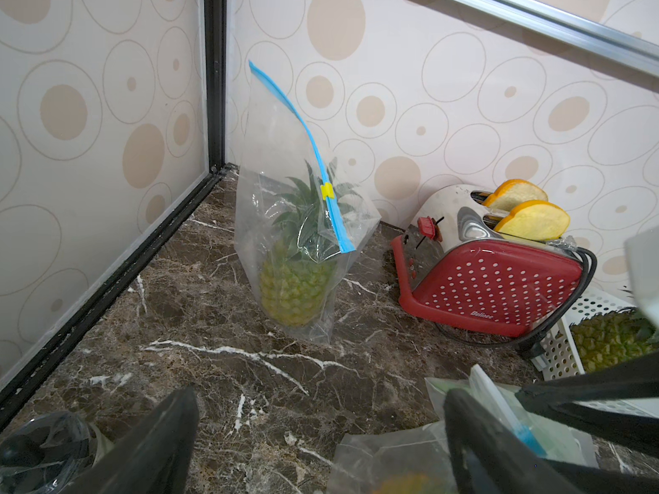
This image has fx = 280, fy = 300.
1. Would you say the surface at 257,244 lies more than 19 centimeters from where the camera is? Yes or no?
yes
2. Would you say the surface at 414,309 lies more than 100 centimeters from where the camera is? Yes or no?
no
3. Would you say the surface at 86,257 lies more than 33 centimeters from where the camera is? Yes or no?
yes
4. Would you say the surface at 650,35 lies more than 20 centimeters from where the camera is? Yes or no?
yes
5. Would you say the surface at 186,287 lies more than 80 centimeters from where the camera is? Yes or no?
no
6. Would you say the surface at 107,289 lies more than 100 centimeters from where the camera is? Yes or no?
no
